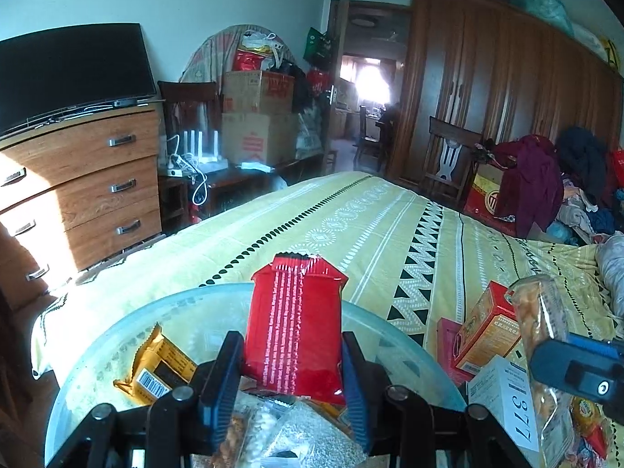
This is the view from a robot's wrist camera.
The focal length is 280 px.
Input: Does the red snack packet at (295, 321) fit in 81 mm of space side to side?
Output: Yes.
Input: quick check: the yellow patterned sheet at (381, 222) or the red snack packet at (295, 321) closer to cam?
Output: Looking at the yellow patterned sheet at (381, 222) and the red snack packet at (295, 321), what sits nearer the lens is the red snack packet.
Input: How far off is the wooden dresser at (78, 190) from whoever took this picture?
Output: The z-distance from the camera to the wooden dresser at (78, 190) is 71.9 cm.
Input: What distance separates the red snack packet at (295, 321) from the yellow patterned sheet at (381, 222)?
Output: The segment joining the red snack packet at (295, 321) and the yellow patterned sheet at (381, 222) has a length of 76.3 cm.
